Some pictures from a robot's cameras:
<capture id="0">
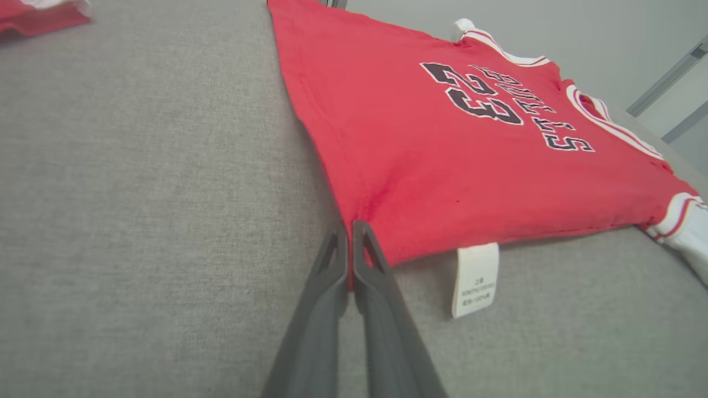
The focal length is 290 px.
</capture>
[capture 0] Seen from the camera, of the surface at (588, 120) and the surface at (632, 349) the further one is the surface at (588, 120).
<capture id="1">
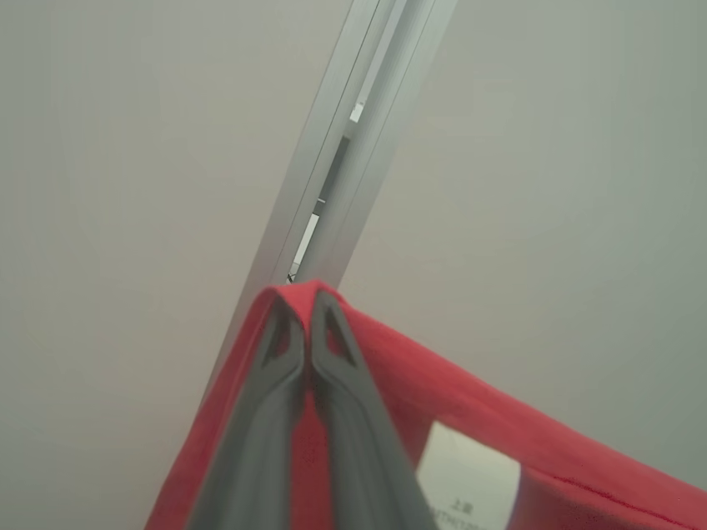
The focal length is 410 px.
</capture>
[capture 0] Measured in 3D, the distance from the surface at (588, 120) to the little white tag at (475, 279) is 31.8 cm.
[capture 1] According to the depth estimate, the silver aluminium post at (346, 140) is 32.1 cm from the camera.
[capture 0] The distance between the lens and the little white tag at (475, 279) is 12.5 cm.
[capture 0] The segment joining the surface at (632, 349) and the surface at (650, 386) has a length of 2.0 cm.
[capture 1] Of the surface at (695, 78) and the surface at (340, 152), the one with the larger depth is the surface at (695, 78).
